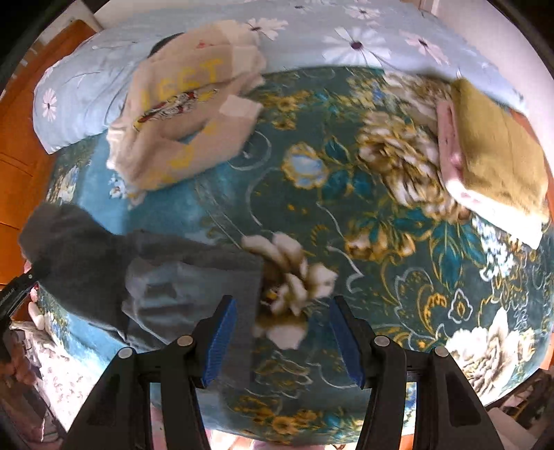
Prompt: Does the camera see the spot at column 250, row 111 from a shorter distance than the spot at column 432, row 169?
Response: nope

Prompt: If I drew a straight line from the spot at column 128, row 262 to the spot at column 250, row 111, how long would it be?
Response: approximately 336mm

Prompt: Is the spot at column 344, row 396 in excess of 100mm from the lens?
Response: yep

